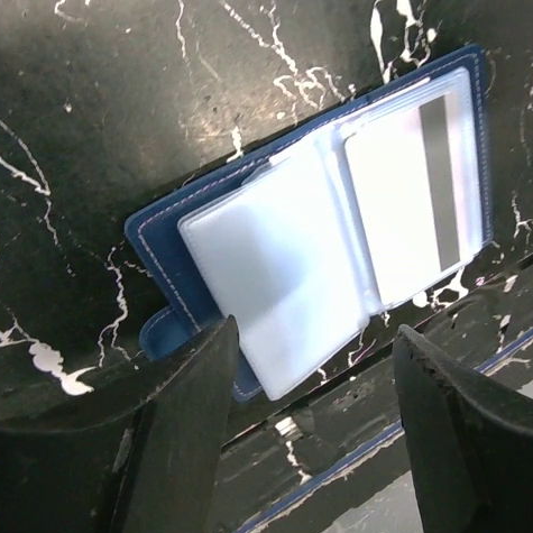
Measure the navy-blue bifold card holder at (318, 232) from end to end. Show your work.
Actual size ≈ 17.3 cm
Opposite edges: (140, 339), (486, 160)
Apparent size = sqrt((486 - 140)^2 + (339 - 160)^2) = 390 px
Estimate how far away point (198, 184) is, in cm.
14.7
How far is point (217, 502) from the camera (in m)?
0.238
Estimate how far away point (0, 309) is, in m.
0.141
